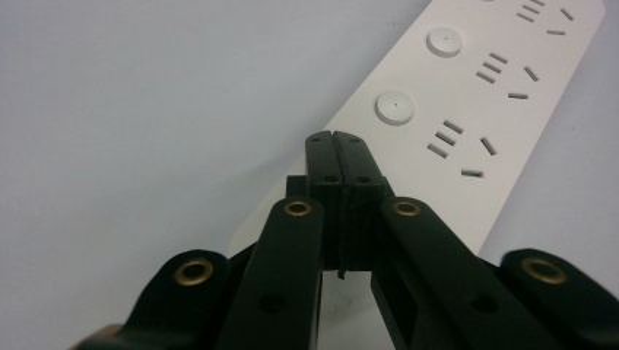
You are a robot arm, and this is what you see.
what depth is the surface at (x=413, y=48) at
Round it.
It's roughly 14 centimeters from the lens.
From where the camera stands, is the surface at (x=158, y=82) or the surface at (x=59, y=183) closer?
The surface at (x=59, y=183) is nearer.
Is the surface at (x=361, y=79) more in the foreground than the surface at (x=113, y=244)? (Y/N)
N
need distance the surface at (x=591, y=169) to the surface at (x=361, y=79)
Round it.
12 centimeters or so.
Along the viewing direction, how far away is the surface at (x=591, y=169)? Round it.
About 15 centimeters from the camera.
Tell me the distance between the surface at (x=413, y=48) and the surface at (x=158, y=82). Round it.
They're about 13 centimeters apart.
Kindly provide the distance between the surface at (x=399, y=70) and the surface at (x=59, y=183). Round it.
It's about 17 centimeters.
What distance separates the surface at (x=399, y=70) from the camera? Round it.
I'd estimate 14 centimeters.
